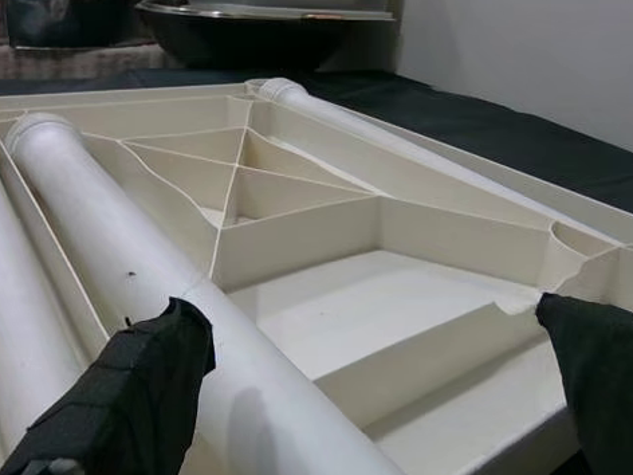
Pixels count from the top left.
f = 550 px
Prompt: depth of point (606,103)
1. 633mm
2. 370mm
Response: 1

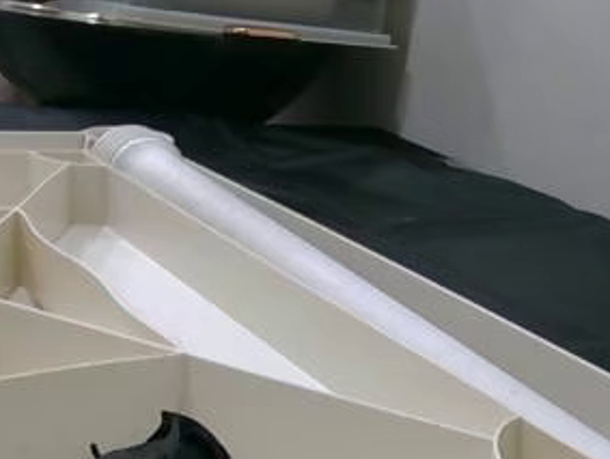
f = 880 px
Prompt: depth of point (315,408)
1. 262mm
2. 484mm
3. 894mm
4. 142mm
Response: 1

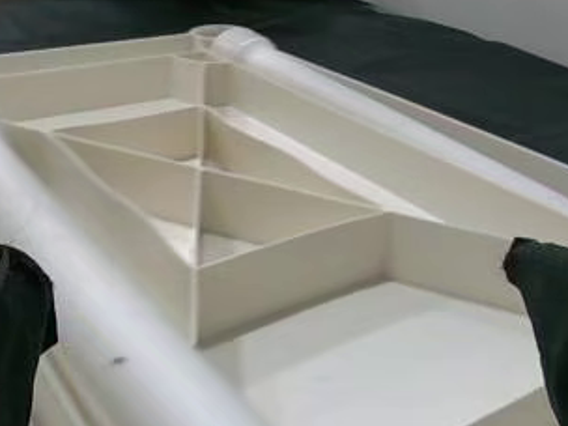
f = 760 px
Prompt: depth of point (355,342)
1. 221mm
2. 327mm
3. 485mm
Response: 2

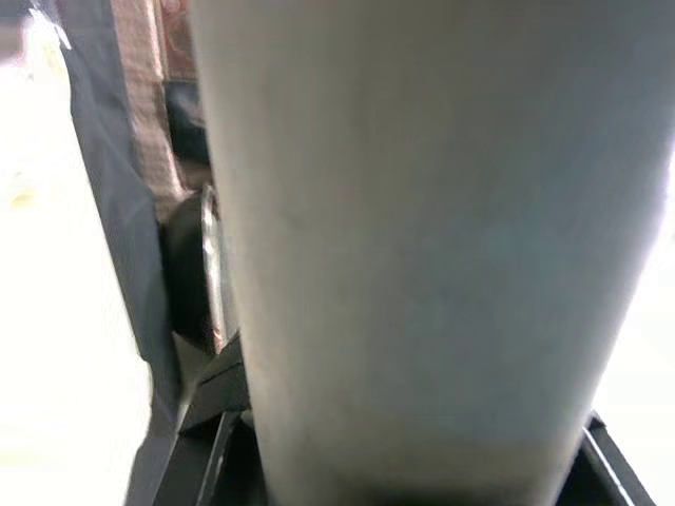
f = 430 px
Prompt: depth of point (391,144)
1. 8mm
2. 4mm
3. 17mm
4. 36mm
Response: 4

